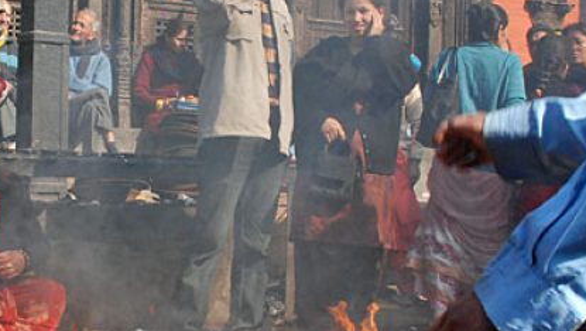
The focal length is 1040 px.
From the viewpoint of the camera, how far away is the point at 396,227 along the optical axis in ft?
24.4

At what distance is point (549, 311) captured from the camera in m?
1.34

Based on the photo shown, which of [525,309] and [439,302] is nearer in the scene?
[525,309]

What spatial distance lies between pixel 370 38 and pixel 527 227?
5743mm

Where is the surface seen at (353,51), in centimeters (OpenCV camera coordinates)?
(40, -77, 711)

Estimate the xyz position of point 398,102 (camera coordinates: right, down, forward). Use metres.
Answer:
(0.72, -0.43, 7.22)

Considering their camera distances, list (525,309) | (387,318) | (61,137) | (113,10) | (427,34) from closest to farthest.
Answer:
(525,309), (61,137), (387,318), (113,10), (427,34)

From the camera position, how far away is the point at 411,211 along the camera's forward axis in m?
7.66

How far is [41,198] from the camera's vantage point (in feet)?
22.3

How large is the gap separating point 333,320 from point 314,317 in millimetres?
145

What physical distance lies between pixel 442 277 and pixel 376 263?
50cm

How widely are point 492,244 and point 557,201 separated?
5647 mm

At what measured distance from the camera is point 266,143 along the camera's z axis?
676 centimetres

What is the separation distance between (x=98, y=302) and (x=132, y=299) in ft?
0.75

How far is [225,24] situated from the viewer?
660 cm

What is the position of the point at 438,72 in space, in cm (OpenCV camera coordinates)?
(99, -63, 729)

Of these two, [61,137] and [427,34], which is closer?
[61,137]

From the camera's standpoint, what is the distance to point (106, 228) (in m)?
6.88

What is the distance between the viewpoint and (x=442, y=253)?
23.0 feet

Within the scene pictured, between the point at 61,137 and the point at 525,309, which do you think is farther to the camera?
the point at 61,137

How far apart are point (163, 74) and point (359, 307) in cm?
387

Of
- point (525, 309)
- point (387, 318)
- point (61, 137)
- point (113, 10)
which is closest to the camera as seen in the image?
point (525, 309)

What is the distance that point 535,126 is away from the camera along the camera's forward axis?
183cm
